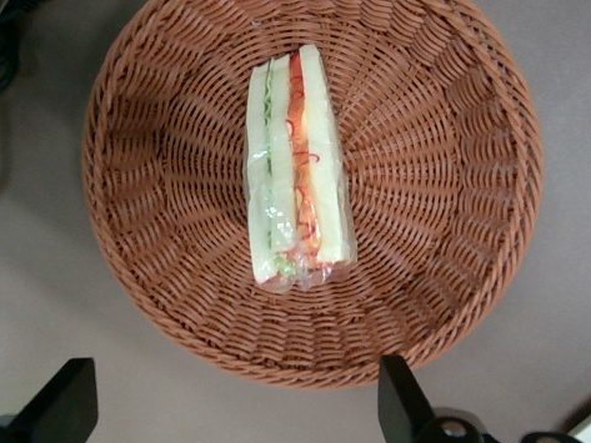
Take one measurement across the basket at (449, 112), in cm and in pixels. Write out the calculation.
True span ≈ 29.1 cm
Edges: (96, 234), (528, 90)
Span in pixels = √((528 - 96)² + (234 - 90)²) = 455 px
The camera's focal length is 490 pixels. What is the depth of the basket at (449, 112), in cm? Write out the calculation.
Distance from the camera = focal length × true span / span in pixels = 490 × 29.1 / 455 = 31.3 cm
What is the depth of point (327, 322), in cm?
36.9
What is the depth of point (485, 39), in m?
0.272
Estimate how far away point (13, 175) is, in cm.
39.0
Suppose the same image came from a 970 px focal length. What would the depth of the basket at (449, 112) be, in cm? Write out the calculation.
Distance from the camera = focal length × true span / span in pixels = 970 × 29.1 / 455 = 62.0 cm
